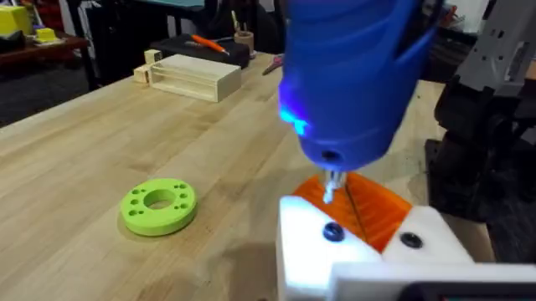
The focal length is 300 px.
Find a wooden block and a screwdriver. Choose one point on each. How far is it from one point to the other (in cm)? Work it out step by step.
Wooden block: pixel (190, 76), depth ~ 68.0 cm
Screwdriver: pixel (205, 42), depth ~ 81.9 cm
Difference in the image plane ~ 12.8 cm
Depth difference = 81.9 - 68.0 = 13.9 cm
Total distance = sqrt(difference in the image plane**2 + depth difference**2) = sqrt(12.8**2 + 13.9**2) = 18.9 cm
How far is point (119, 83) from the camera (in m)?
0.732
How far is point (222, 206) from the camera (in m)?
0.400
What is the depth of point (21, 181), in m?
0.420
